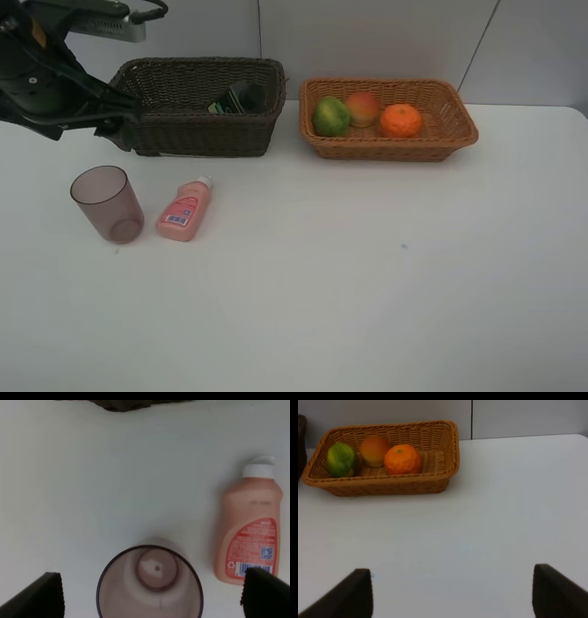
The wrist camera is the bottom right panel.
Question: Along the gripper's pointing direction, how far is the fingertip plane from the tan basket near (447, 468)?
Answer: 0.432 m

